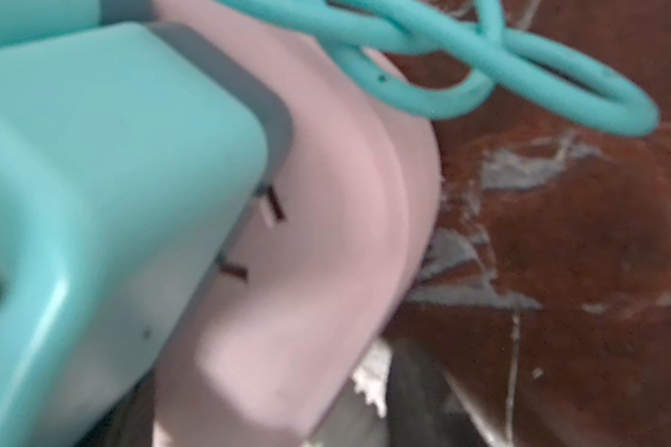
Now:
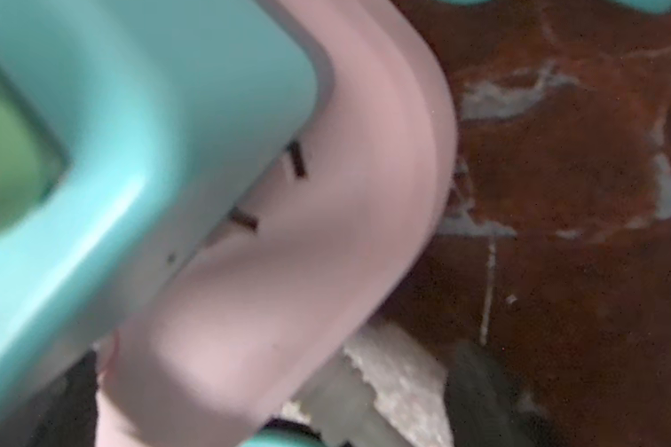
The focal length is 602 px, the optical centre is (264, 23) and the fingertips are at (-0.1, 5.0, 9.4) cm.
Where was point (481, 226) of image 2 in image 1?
[504, 297]
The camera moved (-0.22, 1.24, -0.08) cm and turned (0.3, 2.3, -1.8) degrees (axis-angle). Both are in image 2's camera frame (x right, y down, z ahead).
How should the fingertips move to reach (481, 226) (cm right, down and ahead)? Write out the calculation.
Match in image 1: (504, 297)
Lens distortion: small
Without the rotation = (504, 297) rotated by (-0.3, -2.3, 1.8) degrees = (468, 304)
Disparity in y = 304 - 226 = 78 px
Pixels from centre = 304 - 23 = 281 px
Depth = (focal length * move down - pixels from centre * move ahead) / disparity = (602 * 1.24 - 281 * (-0.08)) / 78 = (746.48 - (-22.48)) / 78 = 768.96 / 78 = 9.9 cm
Right of the camera: about 3.6 cm
Down from the camera: about 3.1 cm
From the fingertips = (right, down, depth) - fingertips = (3.6, 3.1, 9.9) - (-0.1, 5.0, 9.4) = (3.7, -1.9, 0.5) cm
Is that point where the fingertips would close? maybe
